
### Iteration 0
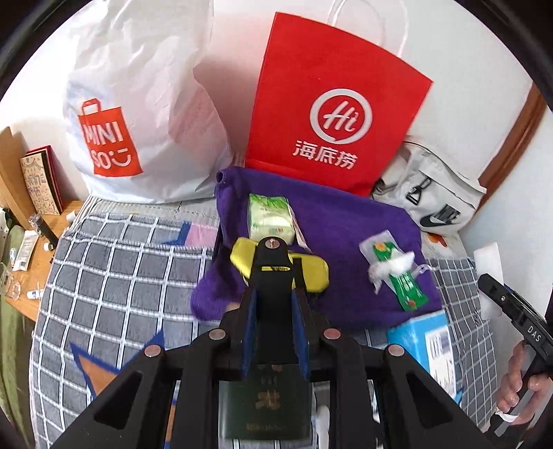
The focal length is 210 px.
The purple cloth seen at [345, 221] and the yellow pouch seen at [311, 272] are 15.4 centimetres apart.
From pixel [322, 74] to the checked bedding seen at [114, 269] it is 34.3 centimetres.
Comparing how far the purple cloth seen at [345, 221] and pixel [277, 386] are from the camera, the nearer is pixel [277, 386].

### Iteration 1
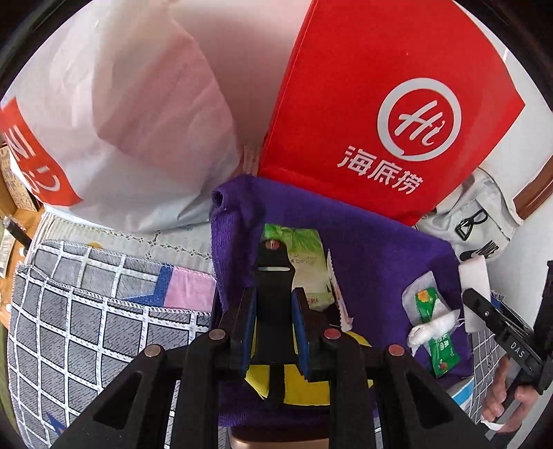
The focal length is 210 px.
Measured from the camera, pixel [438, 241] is 24.6 centimetres away.
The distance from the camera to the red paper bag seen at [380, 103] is 11.7 centimetres.
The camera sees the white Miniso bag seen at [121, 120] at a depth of 6.3 centimetres.

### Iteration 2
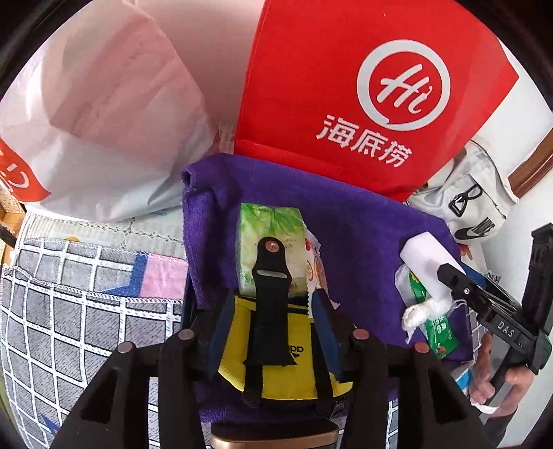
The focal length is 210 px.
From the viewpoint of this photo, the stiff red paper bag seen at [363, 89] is 11.4 centimetres away.
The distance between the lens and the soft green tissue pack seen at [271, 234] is 16.1 centimetres.

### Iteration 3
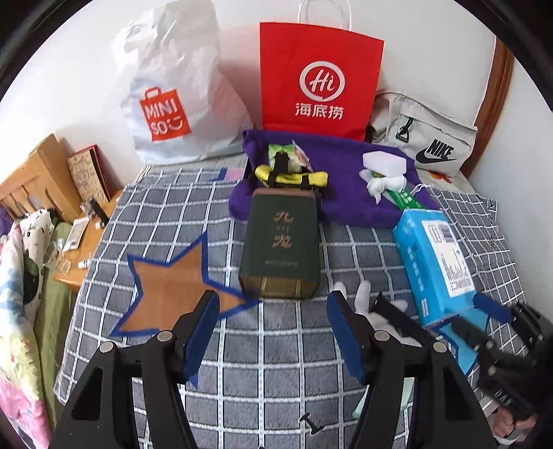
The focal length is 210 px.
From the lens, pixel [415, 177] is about 34.1 centimetres away.
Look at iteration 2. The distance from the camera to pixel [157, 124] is 10.3 centimetres.
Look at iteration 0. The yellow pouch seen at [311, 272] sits 22.2 centimetres from the camera.
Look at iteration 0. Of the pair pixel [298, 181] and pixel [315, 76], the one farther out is pixel [298, 181].
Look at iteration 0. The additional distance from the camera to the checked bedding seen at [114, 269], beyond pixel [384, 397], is 16.0 centimetres.
